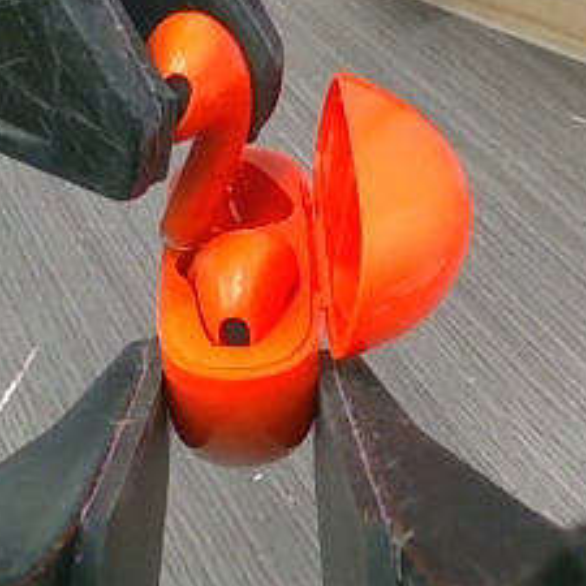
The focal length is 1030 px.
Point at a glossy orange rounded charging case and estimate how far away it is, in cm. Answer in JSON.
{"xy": [279, 259], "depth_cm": 12.7}
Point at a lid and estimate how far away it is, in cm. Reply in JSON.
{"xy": [389, 183], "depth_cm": 12.1}
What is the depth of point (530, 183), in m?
0.40
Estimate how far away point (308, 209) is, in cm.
13.8
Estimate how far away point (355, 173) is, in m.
0.12
